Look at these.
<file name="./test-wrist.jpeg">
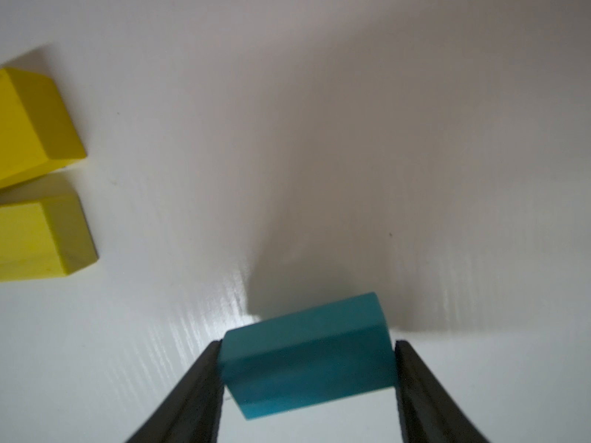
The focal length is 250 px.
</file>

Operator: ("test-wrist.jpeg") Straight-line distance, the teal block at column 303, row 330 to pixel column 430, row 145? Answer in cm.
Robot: They're about 7.7 cm apart.
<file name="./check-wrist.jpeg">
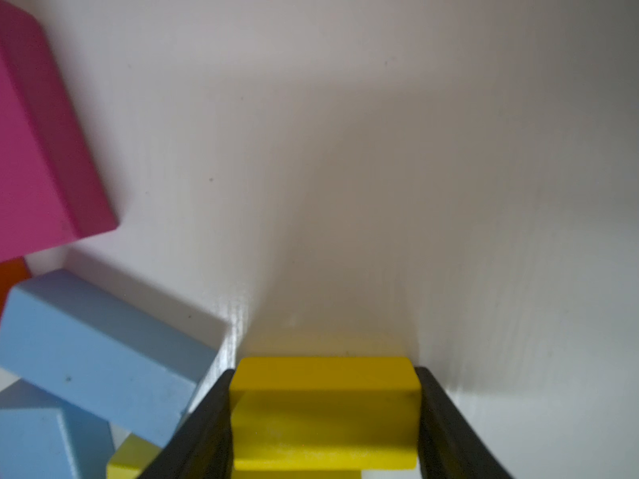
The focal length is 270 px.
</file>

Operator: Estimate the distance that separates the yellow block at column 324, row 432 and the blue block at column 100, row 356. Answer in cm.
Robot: 7.4 cm or so.
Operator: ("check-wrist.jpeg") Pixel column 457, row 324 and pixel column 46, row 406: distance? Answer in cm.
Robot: Approximately 14.2 cm.
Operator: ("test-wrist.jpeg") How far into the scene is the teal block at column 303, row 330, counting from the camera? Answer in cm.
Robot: 8.7 cm, roughly.
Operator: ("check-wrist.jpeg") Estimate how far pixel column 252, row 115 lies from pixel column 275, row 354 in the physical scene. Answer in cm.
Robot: Estimated: 7.6 cm.
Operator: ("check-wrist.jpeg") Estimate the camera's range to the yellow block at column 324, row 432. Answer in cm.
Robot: Around 8.3 cm.
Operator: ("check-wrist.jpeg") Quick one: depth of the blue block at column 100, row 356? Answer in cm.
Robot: About 8.5 cm from the camera.
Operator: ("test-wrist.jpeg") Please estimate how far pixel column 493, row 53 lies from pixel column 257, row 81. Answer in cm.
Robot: About 8.1 cm apart.
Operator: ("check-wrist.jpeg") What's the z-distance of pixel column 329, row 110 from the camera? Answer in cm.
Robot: That's 8.1 cm.
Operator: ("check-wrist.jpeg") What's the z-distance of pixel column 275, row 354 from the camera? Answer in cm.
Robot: Pixel column 275, row 354 sits about 9.9 cm away.
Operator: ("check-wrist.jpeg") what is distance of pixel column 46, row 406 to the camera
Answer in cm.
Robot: The depth is 8.9 cm.
